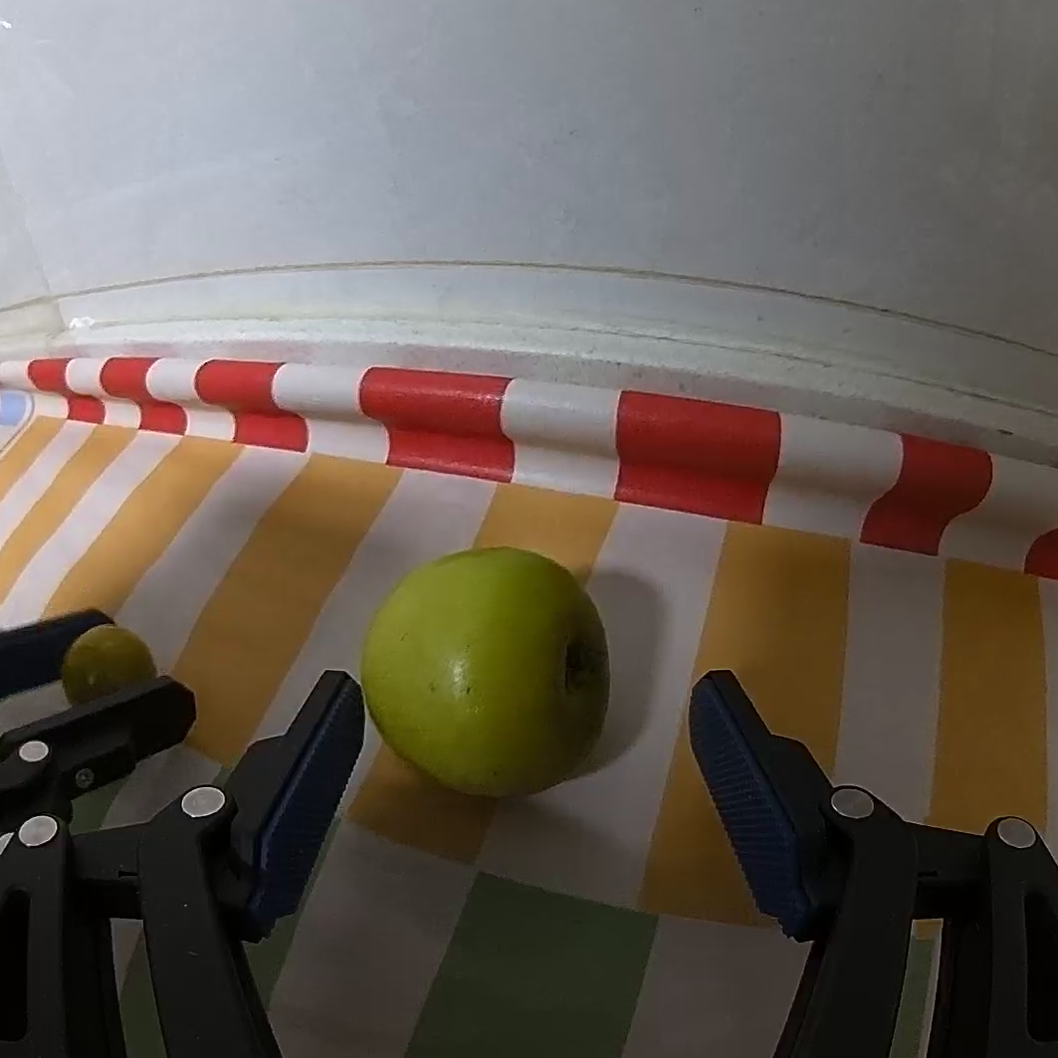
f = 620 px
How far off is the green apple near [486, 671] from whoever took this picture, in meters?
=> 0.098 m
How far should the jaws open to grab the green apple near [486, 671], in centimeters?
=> 4.7 cm
